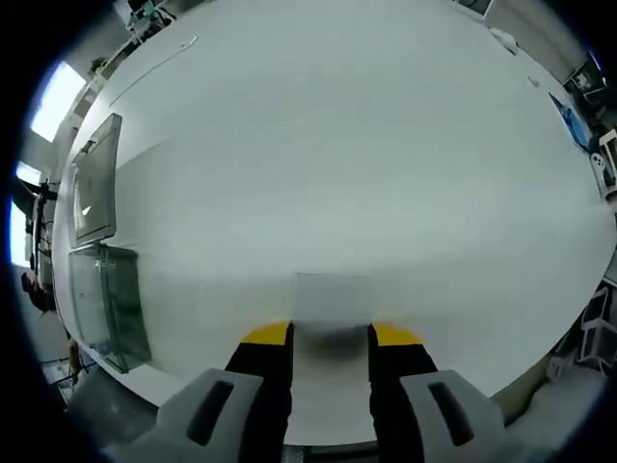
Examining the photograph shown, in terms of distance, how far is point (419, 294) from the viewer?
121 mm

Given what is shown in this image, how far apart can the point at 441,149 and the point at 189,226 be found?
0.691 ft

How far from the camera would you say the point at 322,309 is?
0.404 feet

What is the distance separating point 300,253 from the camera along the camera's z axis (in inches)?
5.06

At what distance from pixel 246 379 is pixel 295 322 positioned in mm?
67

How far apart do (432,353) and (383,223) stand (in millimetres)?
103

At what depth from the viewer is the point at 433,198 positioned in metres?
0.130

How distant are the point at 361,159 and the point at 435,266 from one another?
0.091 metres

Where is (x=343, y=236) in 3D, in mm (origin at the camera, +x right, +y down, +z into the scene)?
(13, 1, 129)

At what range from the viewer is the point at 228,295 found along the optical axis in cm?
12.6

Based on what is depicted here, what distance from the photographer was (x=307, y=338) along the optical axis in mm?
121

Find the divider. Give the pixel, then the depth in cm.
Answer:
(332, 307), 12.3 cm

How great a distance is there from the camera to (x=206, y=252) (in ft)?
0.430

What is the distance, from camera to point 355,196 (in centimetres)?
13.2

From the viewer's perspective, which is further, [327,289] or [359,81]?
[359,81]

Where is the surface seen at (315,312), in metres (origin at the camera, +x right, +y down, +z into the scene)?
(-0.005, 0.049, 0.123)

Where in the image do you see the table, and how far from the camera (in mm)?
(366,145), 137 mm
